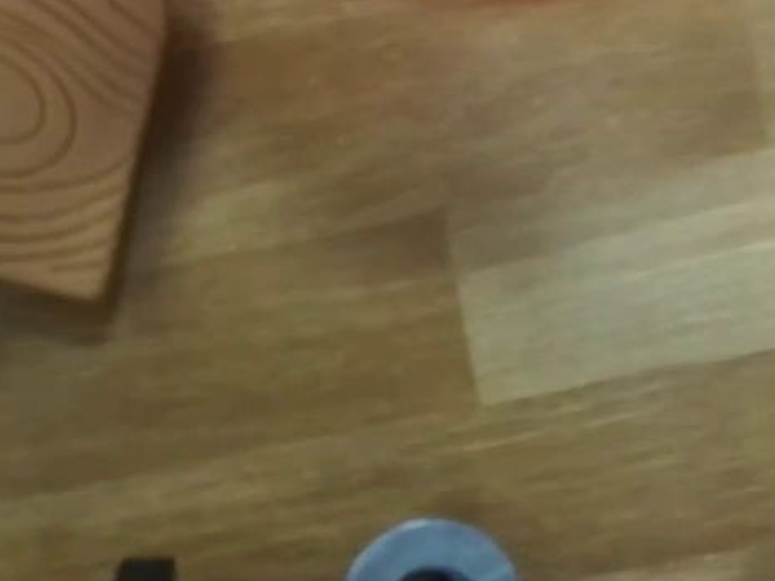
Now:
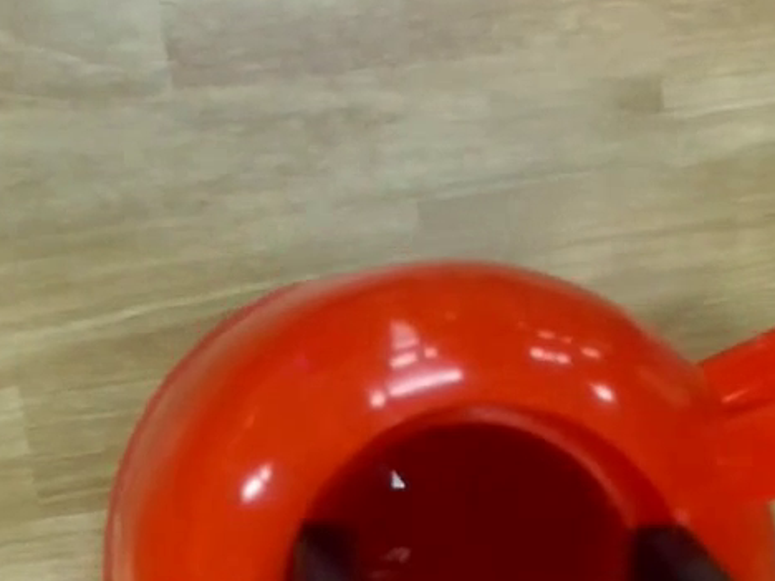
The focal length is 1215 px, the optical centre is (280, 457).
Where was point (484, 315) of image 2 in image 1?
out of view
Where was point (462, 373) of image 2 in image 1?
out of view
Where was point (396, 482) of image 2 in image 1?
out of view
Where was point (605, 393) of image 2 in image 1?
out of view
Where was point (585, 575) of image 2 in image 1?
moved
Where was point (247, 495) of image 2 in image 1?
out of view
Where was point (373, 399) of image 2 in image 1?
out of view
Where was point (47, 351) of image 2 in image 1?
out of view
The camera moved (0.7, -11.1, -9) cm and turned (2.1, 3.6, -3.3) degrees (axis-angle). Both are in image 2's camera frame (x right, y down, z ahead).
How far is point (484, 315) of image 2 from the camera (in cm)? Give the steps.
Same point in image 1: out of view, so can't triangulate
Depth ~ 16.7 cm
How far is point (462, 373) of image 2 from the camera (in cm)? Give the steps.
Same point in image 1: out of view, so can't triangulate
Depth ~ 16.6 cm
